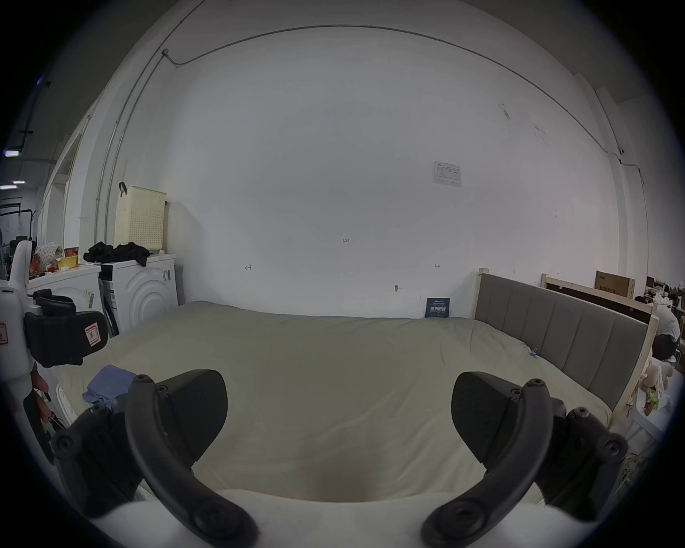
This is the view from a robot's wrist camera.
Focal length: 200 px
Distance from camera to point (372,275): does it exceed 50cm?
Answer:
yes
Looking at this photo, would you say point (422,152) is nearer to the camera than point (500,305)?
Answer:
no
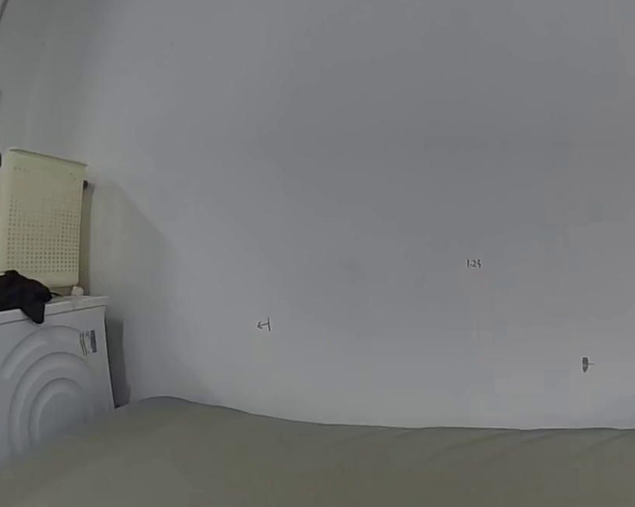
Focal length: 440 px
Distance from camera to point (340,108): does it exceed 70cm?
Answer:
yes
Looking at this photo, would you say point (225,491) is nearer to the camera than point (266,240)?
Answer:
yes
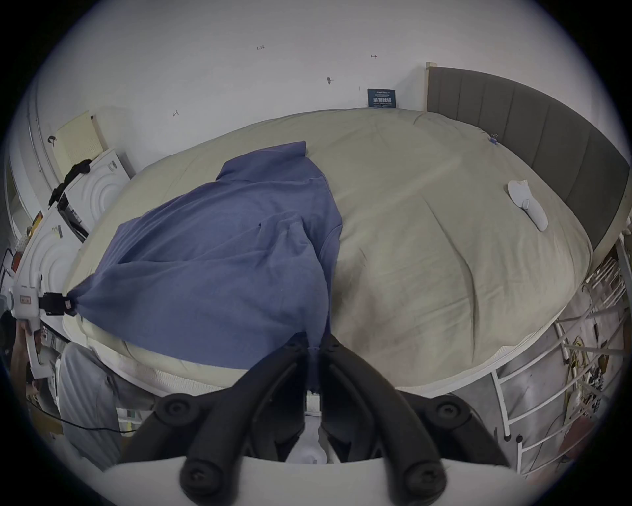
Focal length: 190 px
Distance from camera to point (191,127): does it exceed 39cm?
Answer:
yes
Looking at this photo, would you say point (332,369) is nearer to the camera than point (334,278)?
Answer:
yes
